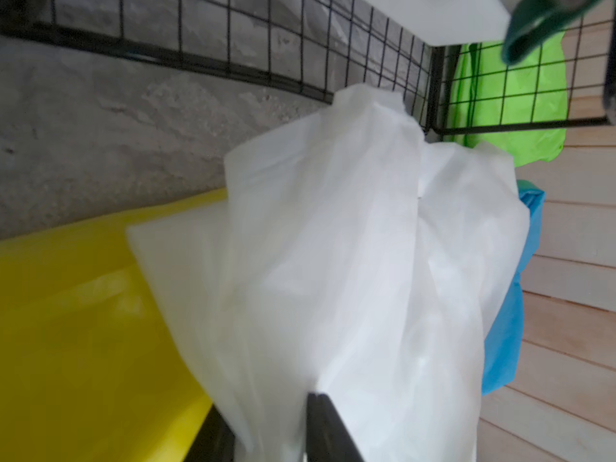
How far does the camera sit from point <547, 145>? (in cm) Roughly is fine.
Looks like 35 cm.
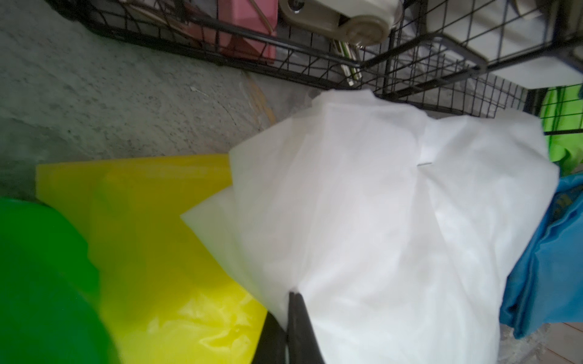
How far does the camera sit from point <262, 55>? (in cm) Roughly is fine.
Looks like 11 cm.
